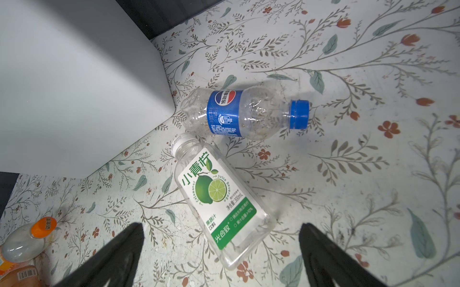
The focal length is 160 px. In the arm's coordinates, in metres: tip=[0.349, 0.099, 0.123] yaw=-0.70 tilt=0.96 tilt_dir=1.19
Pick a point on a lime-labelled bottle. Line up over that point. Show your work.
Lime-labelled bottle: pixel (235, 219)
Spot straight below the gripper: (249, 226)
Error right in the image ≈ -0.014 m
Error up in the image ≈ 0.005 m
Image right, in the arm's axes = (cos(yaw), sin(yaw)) = (cos(-0.70), sin(-0.70)) = (0.765, -0.644)
Image up, in the arm's axes = (-sin(yaw), cos(yaw)) = (0.644, 0.765)
Move = error right · image right + error up · image up = -0.014 · (0.765, -0.644) + 0.005 · (0.644, 0.765) = (-0.007, 0.013) m
Goal = tip + move = (0.349, 0.099) + (-0.007, 0.013) = (0.342, 0.112) m
Length of the move = √((-0.007)² + 0.013²) = 0.015 m
Lined up before the move (within 0.02 m)? 0.015 < 0.02, so yes
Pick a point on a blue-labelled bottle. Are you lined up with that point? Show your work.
Blue-labelled bottle: pixel (250, 113)
Spot straight below the gripper: (249, 226)
Error right in the image ≈ 0.013 m
Error up in the image ≈ 0.105 m
Image right, in the arm's axes = (cos(yaw), sin(yaw)) = (cos(-0.70), sin(-0.70)) = (0.765, -0.644)
Image up, in the arm's axes = (-sin(yaw), cos(yaw)) = (0.644, 0.765)
Move = error right · image right + error up · image up = 0.013 · (0.765, -0.644) + 0.105 · (0.644, 0.765) = (0.078, 0.072) m
Goal = tip + move = (0.349, 0.099) + (0.078, 0.072) = (0.427, 0.171) m
Length of the move = √(0.078² + 0.072²) = 0.106 m
Lined up (within 0.02 m)? 0.106 ≥ 0.02, so no
